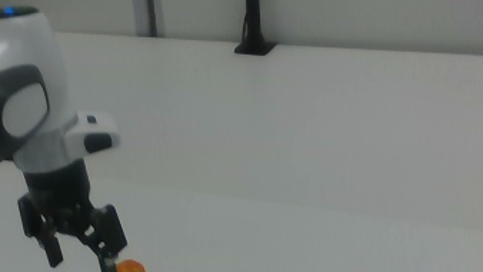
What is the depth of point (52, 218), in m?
1.063
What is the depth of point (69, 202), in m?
1.023
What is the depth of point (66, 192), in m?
1.016
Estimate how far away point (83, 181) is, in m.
1.031
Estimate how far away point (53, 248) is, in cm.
112.7
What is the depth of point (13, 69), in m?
0.898
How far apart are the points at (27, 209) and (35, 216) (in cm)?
1.9
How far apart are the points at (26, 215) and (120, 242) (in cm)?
13.6
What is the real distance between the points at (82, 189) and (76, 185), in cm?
1.1
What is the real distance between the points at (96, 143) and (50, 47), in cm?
12.2
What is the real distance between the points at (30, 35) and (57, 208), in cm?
21.0
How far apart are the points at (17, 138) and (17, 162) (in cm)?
10.5
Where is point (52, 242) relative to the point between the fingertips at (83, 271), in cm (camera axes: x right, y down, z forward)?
-4.1, -3.7, 0.9
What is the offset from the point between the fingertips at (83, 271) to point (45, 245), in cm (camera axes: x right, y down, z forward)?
-5.0, -3.3, 0.5
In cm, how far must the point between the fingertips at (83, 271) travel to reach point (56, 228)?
7.2
